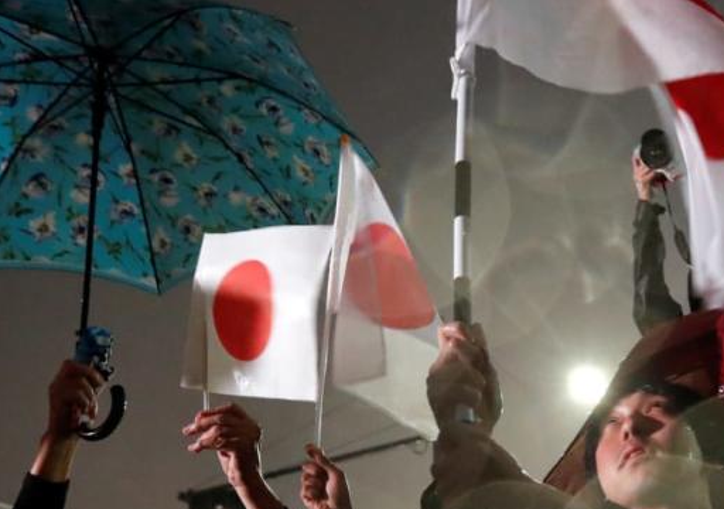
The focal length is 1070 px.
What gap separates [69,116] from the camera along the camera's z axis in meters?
4.82

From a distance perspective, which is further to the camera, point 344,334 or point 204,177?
point 204,177

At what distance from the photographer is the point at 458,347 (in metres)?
2.43

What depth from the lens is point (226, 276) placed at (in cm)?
400

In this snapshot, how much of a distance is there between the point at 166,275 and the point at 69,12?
1.26m

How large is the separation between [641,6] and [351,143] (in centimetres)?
138

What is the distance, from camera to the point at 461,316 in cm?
255

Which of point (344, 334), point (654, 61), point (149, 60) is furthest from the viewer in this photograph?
point (149, 60)

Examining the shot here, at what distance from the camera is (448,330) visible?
2471 millimetres

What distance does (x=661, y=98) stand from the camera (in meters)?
2.82

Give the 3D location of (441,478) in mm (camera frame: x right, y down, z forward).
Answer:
(164, 459, 2213)

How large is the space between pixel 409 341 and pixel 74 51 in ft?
6.74

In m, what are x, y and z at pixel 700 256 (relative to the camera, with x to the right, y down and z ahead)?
(0.83, 0.00, 2.64)

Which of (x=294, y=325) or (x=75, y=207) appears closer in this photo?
(x=294, y=325)

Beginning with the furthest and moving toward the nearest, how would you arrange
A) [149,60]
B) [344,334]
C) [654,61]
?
[149,60] > [344,334] > [654,61]

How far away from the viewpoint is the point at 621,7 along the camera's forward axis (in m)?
2.84

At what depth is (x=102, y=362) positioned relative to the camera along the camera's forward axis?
125 inches

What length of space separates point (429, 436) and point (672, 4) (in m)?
1.72

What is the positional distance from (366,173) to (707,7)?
135 centimetres

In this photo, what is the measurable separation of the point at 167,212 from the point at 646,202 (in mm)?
2174

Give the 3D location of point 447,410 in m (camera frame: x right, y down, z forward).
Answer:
(0.19, 0.34, 2.36)

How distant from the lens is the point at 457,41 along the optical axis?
113 inches

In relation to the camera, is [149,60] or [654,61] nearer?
[654,61]
